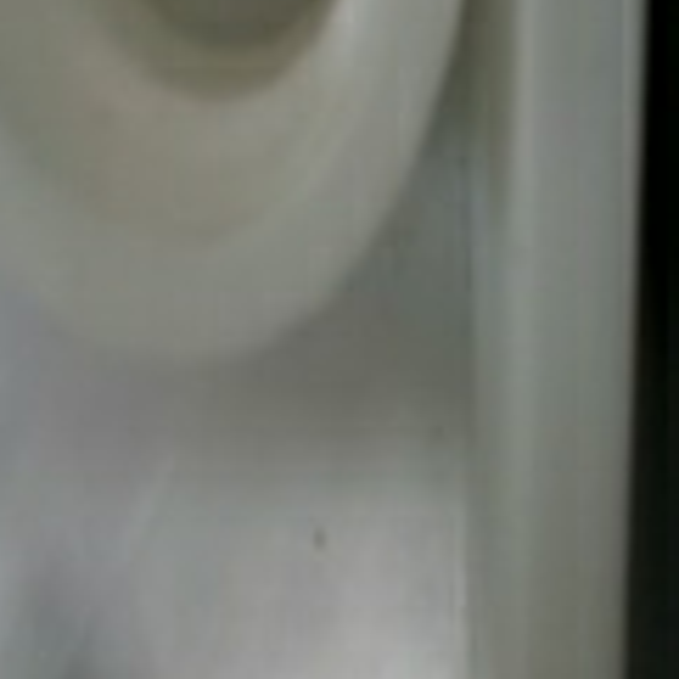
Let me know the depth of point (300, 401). 8.8 centimetres.
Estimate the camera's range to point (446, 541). 9.1 centimetres.
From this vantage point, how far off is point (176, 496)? 9.0 centimetres.
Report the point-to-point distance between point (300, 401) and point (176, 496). 1.4 centimetres.
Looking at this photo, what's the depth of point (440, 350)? 8.6 centimetres.
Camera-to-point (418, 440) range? 8.8 centimetres.
